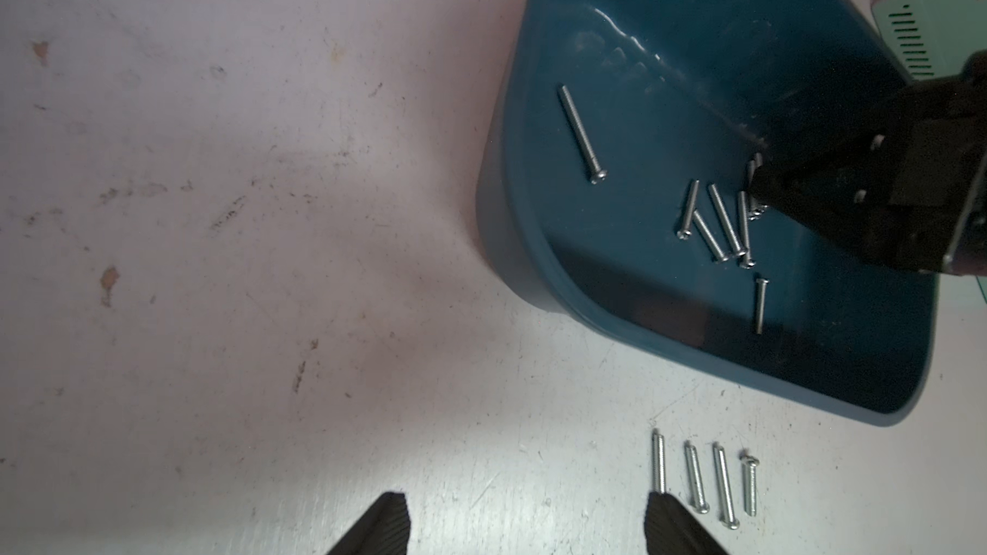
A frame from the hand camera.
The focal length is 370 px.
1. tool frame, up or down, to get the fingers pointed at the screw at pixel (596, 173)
Up.
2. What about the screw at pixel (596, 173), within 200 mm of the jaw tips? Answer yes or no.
Yes.
